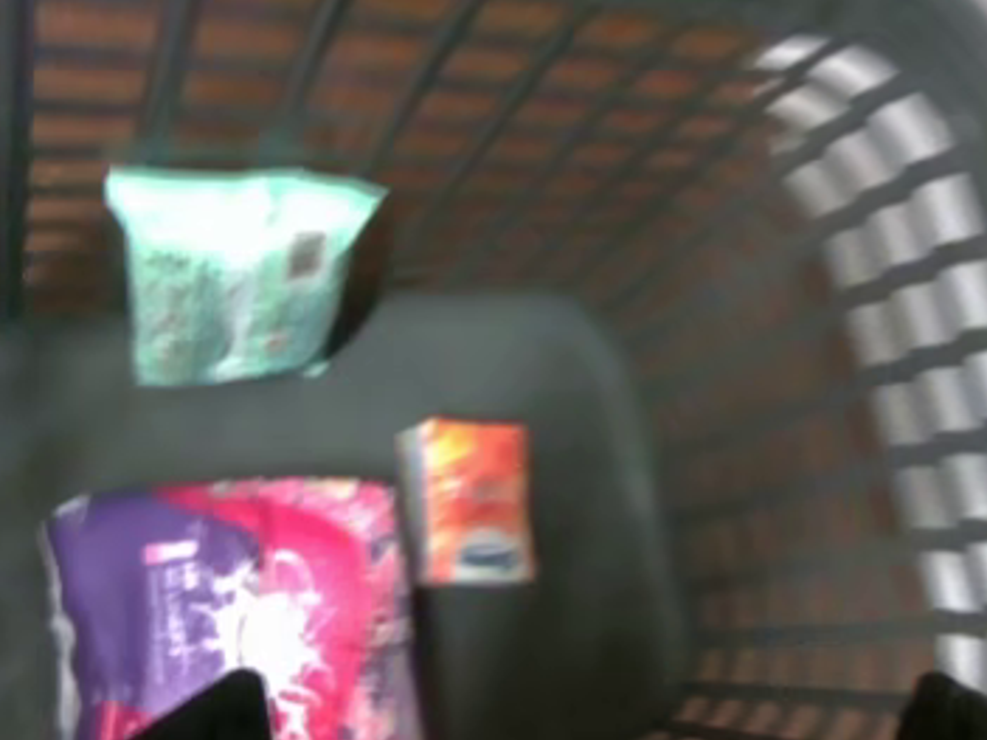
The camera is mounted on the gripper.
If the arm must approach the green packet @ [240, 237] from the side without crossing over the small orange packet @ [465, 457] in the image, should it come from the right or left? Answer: Left
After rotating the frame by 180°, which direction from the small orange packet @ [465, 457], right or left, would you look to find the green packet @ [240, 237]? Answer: Right
